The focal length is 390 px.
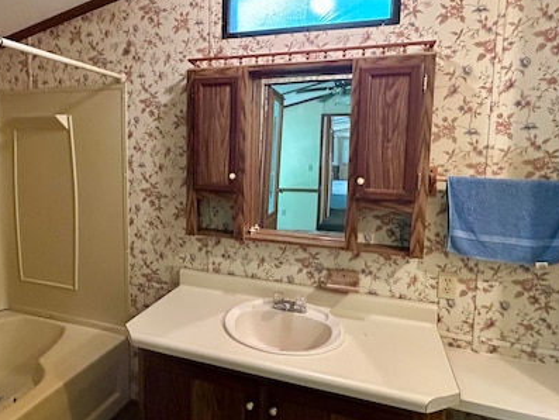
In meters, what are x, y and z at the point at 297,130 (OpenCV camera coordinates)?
(0.07, -0.36, 1.73)

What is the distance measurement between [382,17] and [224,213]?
1.11 meters

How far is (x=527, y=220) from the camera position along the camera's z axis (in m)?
1.50

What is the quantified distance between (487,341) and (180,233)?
141 centimetres

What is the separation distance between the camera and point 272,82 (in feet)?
5.59

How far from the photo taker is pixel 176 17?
5.86 feet

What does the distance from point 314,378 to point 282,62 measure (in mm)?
1219

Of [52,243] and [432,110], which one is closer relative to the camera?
[432,110]

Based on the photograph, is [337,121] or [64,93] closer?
[337,121]

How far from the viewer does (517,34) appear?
1.49m

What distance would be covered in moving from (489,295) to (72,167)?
6.87 ft

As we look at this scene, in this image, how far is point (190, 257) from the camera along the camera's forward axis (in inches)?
77.3

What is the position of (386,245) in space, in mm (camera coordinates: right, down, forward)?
(438, 144, 1709)

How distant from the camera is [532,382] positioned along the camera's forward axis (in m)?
1.52

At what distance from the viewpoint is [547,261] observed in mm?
1503

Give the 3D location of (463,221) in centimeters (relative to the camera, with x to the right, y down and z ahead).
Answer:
(68, 4, 154)

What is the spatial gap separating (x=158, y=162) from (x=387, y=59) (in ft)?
3.80

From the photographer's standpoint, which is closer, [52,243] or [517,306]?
[517,306]

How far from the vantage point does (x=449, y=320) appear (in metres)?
1.71

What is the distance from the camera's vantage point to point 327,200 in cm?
172

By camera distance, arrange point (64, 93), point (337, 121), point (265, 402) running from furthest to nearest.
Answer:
point (64, 93)
point (337, 121)
point (265, 402)

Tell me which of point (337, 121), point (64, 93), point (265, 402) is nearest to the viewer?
point (265, 402)

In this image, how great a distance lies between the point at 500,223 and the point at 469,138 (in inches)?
13.2
